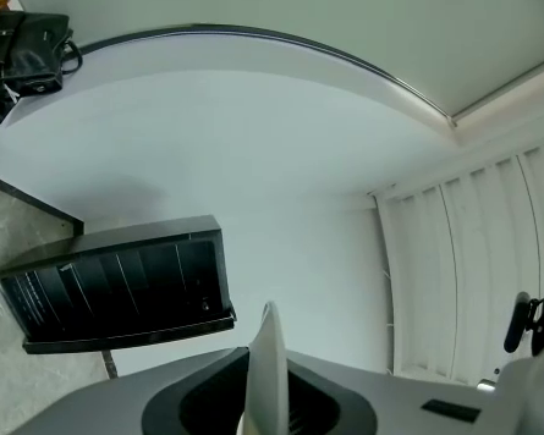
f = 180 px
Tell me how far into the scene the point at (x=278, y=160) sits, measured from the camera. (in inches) The point at (x=278, y=160) sits about 39.2 in away.
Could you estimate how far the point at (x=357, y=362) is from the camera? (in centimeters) 142.7 cm from the camera.
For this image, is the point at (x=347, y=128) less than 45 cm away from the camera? no
